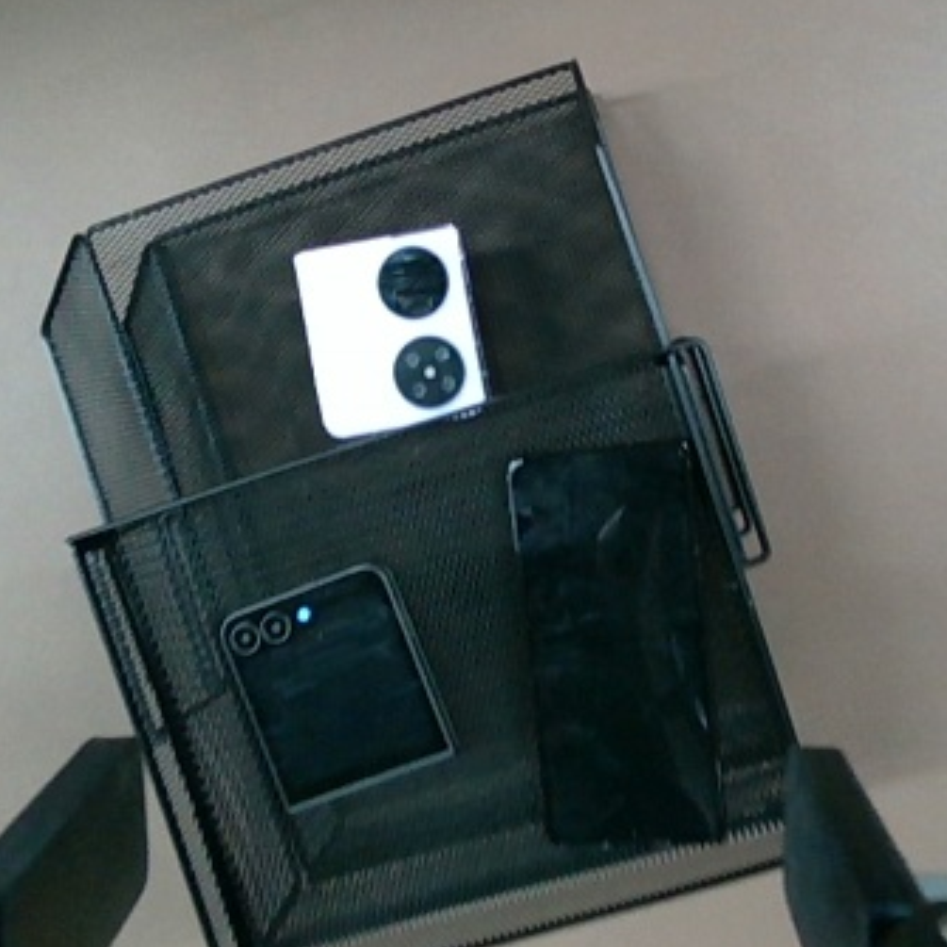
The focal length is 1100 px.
To grasp the phone at (606, 538), the gripper must open about 6.7 centimeters.
A ruler laid along the phone at (606, 538) would read about 15.4 centimeters.
As far as I can tell, the phone at (606, 538) is 42.0 centimeters from the camera.
